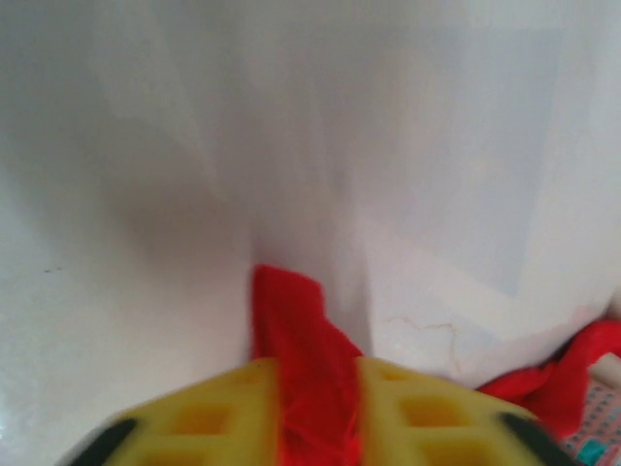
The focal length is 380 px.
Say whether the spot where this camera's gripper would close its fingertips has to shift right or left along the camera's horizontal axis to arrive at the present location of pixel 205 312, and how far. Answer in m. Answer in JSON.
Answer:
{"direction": "left", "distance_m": 0.034}

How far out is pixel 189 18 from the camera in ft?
0.264

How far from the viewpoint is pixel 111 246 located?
0.091 metres

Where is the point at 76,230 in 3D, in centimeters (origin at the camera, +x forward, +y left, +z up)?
(8.5, 5.3, 0.0)

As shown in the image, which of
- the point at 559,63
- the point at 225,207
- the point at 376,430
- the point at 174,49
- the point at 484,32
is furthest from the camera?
the point at 559,63

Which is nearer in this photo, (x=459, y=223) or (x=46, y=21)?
(x=46, y=21)

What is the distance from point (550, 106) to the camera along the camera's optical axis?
0.183 meters

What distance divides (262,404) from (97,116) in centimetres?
6.6

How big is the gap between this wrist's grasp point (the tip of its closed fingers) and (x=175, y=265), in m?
0.047

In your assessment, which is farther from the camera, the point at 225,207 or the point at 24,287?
the point at 225,207

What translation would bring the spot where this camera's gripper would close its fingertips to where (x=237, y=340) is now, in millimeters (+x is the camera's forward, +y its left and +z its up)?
(35, 26, -1)

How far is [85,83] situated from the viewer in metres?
0.075

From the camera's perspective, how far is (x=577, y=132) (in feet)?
0.699

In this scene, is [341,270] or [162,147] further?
[341,270]

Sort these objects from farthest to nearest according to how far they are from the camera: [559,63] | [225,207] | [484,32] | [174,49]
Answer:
[559,63] → [484,32] → [225,207] → [174,49]

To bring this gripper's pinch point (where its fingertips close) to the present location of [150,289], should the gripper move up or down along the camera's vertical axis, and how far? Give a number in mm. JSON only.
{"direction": "up", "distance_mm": 19}

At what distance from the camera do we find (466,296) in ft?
0.716

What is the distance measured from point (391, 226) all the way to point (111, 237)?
0.327 ft

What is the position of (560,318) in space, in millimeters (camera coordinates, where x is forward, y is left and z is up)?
(360, -238, -82)

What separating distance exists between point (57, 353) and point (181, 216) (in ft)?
0.151

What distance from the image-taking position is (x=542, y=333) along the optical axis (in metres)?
0.346

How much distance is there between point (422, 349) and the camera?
0.214 metres

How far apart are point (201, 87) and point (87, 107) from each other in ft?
0.079

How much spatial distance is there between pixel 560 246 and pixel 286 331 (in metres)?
0.254

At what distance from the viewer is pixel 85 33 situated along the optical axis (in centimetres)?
7.2

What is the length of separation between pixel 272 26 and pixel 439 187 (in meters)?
0.097

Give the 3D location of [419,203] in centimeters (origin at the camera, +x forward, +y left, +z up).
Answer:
(15.5, -4.4, 1.2)
